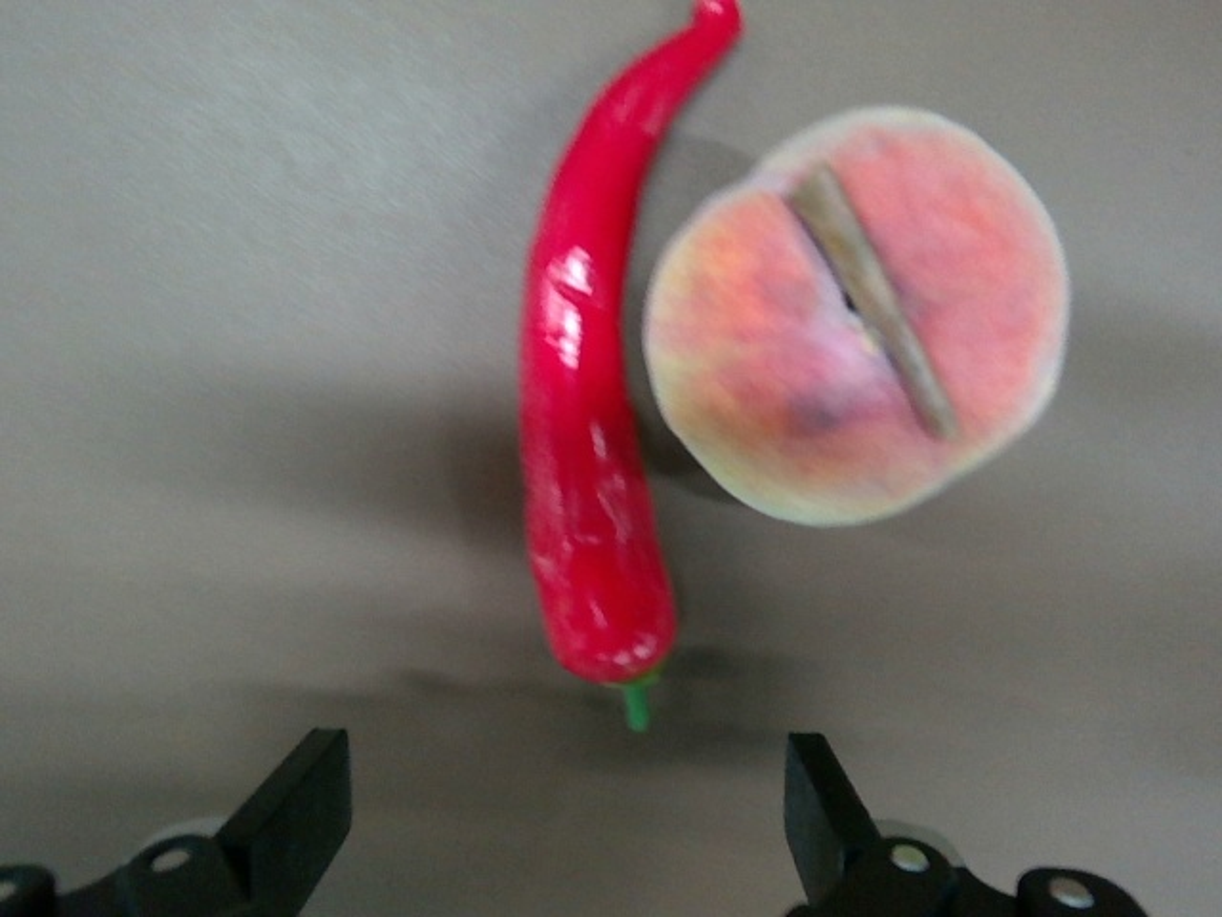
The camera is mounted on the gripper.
Suppose the image is mirrored so that its left and right trade places. Is the peach then on the left or right side?
=> left
Which way should the peach slide to reach the farther side edge of the photo, right or left?
=> left
